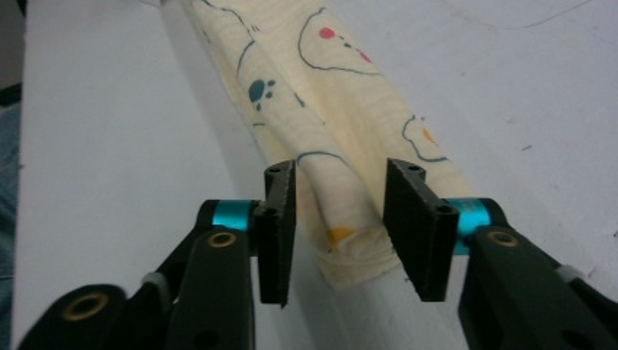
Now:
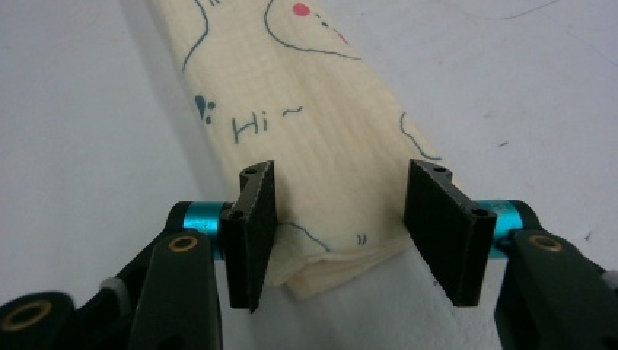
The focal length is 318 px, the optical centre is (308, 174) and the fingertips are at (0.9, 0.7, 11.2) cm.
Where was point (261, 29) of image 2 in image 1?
[296, 56]
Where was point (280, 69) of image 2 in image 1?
[308, 88]
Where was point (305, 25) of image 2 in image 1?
[329, 47]
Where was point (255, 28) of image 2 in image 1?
[291, 55]
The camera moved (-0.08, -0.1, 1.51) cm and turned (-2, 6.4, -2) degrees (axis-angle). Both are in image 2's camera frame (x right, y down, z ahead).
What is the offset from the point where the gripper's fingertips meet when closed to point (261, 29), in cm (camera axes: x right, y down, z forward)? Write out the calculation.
Same point in image 1: (296, 56)
Lens distortion: small
Corrected for the turn = (296, 56) rotated by (2, -6.4, 2) degrees = (264, 41)
Shift in y = 41 − 29 = 12 px
Pixels from centre = 41 − 174 = -133 px
Depth = (focal length × move down − pixels from centre × move ahead) / shift = (318 × (-0.1) − (-133) × 1.51) / 12 = (-31.8 − (-200.83)) / 12 = 169.03 / 12 = 14.1 cm
Right of the camera = (x − centre x) × depth / focal length = (261 − 308) × 14.1 / 318 = -2.1 cm
Down from the camera = (y − centre y) × depth / focal length = (29 − 174) × 14.1 / 318 = -6.4 cm
Offset = (right, down, depth) − fingertips = (-2.1, -6.4, 14.1) − (0.9, 0.7, 11.2) = (-3.0, -7.1, 2.9) cm
Between the fingers? no
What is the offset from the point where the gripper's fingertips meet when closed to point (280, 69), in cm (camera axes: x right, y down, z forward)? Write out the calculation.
Same point in image 1: (308, 88)
Lens distortion: small
Corrected for the turn = (308, 88) rotated by (2, -6.4, 2) degrees = (275, 75)
Shift in y = 75 − 69 = 6 px, too small to triangulate
Depth ≈ 12.4 cm
Right of the camera = (x − centre x) × depth / focal length = (280 − 308) × 12.4 / 318 = -1.1 cm
Down from the camera = (y − centre y) × depth / focal length = (69 − 174) × 12.4 / 318 = -4.1 cm
Offset = (right, down, depth) − fingertips = (-1.1, -4.1, 12.4) − (0.9, 0.7, 11.2) = (-2.0, -4.8, 1.2) cm
Between the fingers? no
